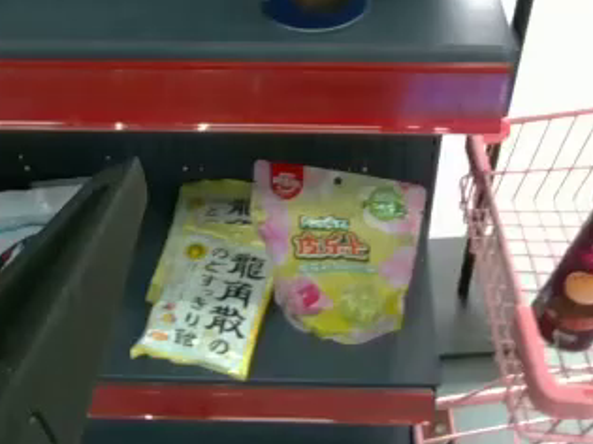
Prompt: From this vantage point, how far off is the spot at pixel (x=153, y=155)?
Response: Depth: 82.0 centimetres.

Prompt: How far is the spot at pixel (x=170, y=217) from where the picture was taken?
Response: Around 81.3 centimetres.

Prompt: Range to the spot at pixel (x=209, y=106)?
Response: Somewhere near 35.9 centimetres.

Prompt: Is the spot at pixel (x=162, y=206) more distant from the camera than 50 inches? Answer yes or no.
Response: no

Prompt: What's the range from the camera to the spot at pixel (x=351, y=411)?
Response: Roughly 67.3 centimetres.

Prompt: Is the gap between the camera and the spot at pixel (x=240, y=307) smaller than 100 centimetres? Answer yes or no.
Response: yes

